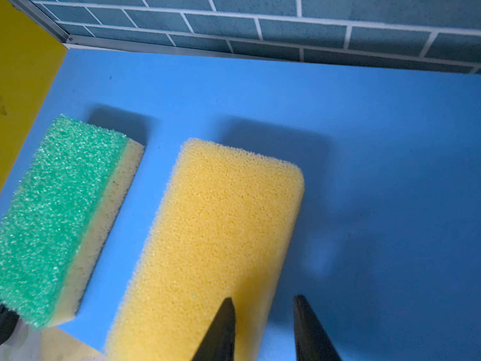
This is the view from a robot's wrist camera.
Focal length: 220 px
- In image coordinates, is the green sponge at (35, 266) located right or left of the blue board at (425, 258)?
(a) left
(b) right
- a
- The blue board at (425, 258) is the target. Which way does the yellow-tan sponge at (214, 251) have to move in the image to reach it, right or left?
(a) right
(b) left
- a
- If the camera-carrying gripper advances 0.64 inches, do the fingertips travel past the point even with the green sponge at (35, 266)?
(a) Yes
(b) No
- b
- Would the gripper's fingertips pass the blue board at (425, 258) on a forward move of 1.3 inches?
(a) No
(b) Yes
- b
